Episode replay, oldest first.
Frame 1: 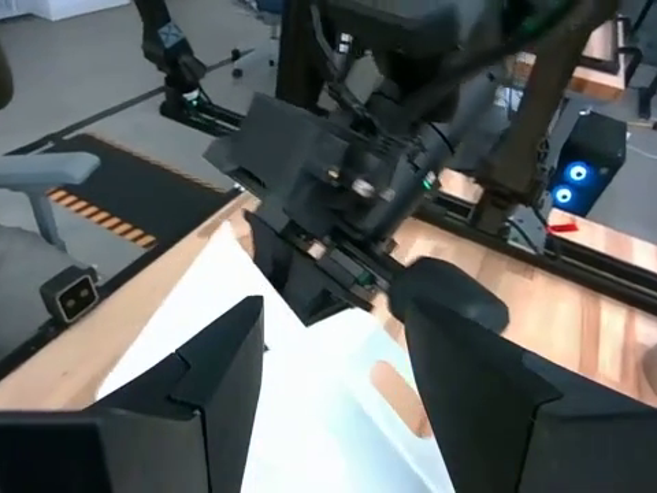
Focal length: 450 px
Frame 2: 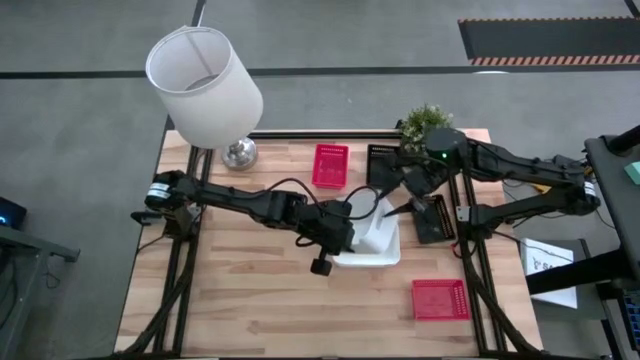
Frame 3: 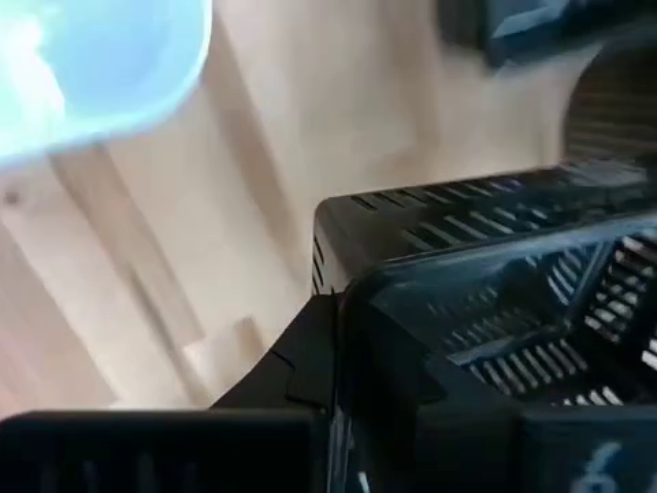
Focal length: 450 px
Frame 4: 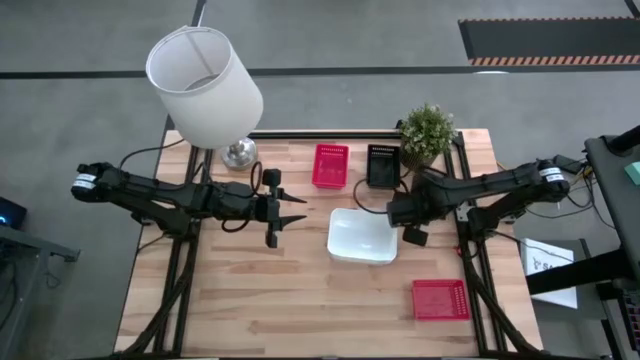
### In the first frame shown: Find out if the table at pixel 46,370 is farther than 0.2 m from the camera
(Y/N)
Y

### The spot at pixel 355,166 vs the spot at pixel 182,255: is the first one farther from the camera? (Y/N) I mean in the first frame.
N

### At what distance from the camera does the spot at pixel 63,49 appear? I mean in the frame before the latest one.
Maybe 0.173 m.

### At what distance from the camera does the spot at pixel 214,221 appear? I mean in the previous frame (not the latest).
Maybe 0.234 m.

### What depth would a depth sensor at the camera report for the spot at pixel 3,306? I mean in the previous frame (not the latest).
Approximately 0.209 m.

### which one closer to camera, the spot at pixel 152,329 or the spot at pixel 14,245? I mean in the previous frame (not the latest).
The nearer one is the spot at pixel 14,245.

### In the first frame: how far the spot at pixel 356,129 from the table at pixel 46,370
Somewhere around 0.412 m.

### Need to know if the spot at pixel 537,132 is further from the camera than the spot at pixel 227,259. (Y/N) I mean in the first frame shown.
Y

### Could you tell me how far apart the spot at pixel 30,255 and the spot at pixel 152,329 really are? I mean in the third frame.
Approximately 0.071 m.

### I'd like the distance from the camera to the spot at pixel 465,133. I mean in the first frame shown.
Its depth is about 0.238 m.

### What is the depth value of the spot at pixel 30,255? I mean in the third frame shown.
I'd estimate 0.207 m.

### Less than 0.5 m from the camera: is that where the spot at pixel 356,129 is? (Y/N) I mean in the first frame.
Y

